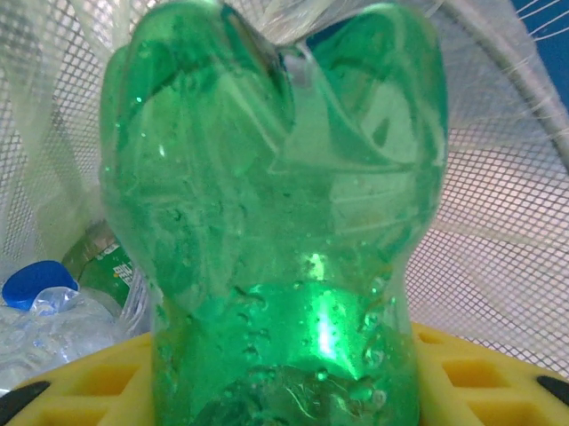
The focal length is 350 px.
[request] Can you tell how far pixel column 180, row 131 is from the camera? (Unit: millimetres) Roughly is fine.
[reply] Approx. 67 mm.
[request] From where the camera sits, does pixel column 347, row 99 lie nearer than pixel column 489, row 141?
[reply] Yes.
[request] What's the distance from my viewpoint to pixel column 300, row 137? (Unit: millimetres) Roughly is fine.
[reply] Approx. 66 mm.
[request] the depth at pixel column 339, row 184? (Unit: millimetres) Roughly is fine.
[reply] Approx. 67 mm.
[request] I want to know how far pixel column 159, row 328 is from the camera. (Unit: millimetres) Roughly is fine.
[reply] Approx. 71 mm.
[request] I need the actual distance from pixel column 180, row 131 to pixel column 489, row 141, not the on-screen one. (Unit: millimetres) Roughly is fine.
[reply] Approx. 140 mm.
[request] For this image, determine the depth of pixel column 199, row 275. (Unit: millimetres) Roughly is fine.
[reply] Approx. 67 mm.
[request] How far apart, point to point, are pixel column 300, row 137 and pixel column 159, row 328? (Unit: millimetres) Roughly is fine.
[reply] Approx. 48 mm.
